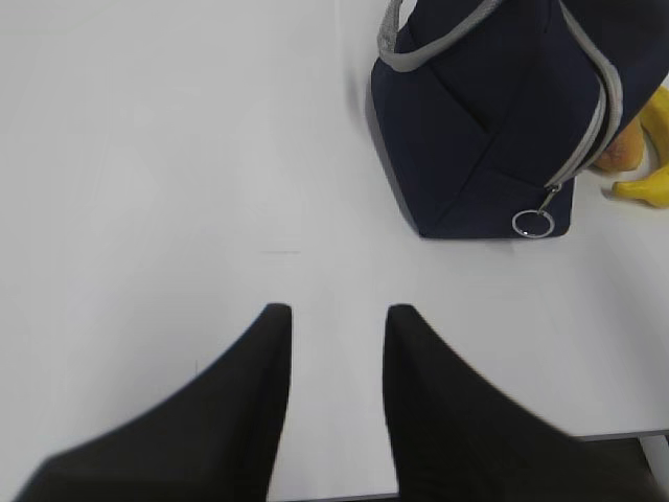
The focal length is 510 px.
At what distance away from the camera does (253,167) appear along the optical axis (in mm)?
449

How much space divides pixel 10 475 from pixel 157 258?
0.158 meters

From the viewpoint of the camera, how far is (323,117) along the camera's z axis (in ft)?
1.631

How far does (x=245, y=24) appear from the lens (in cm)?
57.8

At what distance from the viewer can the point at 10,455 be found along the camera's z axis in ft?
0.973

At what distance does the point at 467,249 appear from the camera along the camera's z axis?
416 millimetres

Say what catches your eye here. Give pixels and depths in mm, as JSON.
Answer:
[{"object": "bag", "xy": [492, 116], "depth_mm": 339}]

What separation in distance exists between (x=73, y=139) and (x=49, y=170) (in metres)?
0.039

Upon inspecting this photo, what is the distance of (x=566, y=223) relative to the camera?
0.413m

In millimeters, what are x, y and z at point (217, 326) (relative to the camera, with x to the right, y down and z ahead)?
(-81, 64, 357)

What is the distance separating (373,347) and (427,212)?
120mm

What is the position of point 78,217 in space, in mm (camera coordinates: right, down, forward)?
(-198, -13, 402)

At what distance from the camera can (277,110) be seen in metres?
0.498

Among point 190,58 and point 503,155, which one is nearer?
point 503,155

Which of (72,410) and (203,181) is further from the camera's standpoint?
(203,181)

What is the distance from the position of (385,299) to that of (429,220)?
0.251ft

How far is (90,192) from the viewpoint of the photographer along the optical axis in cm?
41.7
